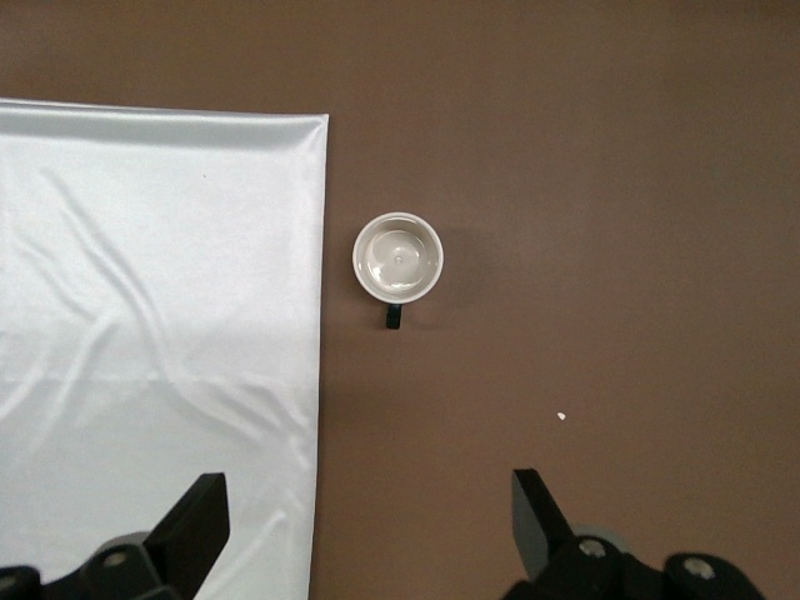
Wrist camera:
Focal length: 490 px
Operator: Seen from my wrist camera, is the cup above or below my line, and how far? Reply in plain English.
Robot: Approximately 0.069 m up.
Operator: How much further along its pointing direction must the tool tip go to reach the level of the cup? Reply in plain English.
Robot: 0.433 m along the approach axis.
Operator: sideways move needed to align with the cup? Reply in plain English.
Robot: Looks like 0.009 m right.
